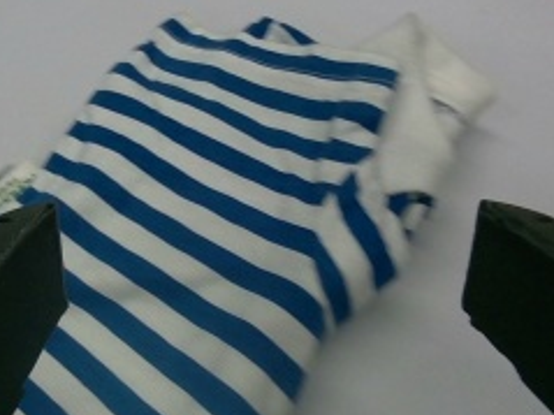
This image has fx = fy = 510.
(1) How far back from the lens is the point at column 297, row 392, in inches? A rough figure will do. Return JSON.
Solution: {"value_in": 7}
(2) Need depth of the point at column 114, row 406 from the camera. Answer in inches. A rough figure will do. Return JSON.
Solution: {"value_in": 6}
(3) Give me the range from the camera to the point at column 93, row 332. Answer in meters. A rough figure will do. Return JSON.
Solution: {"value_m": 0.17}
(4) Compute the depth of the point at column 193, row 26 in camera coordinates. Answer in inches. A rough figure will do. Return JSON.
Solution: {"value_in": 10}
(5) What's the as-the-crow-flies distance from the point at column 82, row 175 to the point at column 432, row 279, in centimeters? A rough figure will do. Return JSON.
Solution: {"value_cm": 14}
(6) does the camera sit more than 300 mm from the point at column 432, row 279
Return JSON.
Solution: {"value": false}
